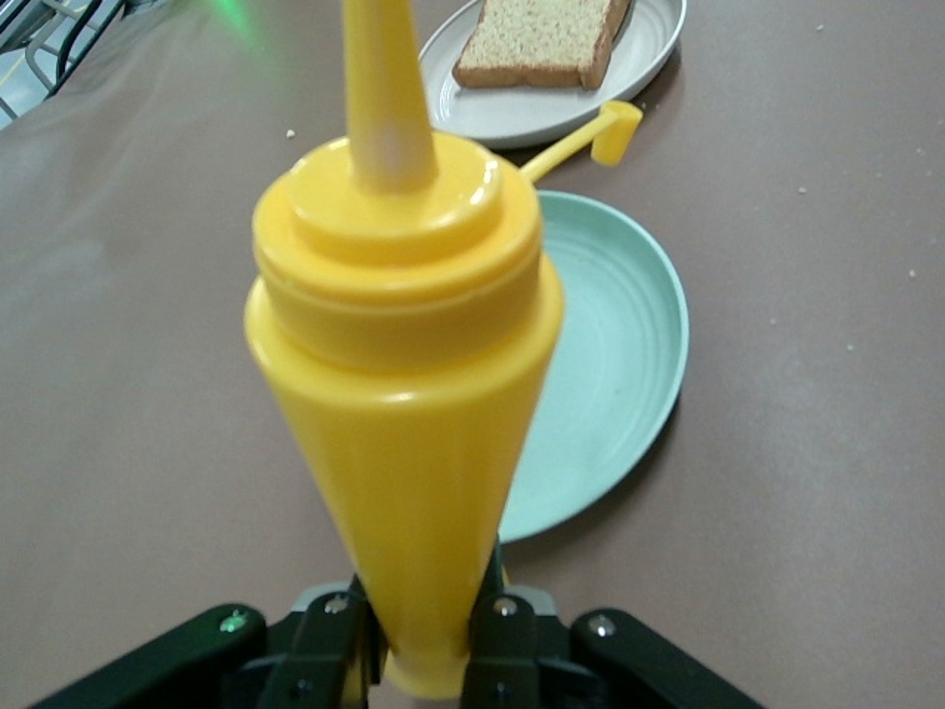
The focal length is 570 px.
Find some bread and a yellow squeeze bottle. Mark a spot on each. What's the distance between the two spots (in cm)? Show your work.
Bread: pixel (526, 43), depth: about 39.9 cm
Yellow squeeze bottle: pixel (405, 303), depth: about 5.5 cm
Gap in the image plane: about 21.9 cm
Depth gap = 39.9 - 5.5 = 34.4 cm
Total distance = sqrt(gap in the image plane^2 + depth gap^2) = sqrt(21.9^2 + 34.4^2) = 40.8 cm
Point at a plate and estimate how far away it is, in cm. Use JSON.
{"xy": [617, 362], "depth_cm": 27.3}
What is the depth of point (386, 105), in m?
0.06
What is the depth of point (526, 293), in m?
0.06
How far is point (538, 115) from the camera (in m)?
0.38
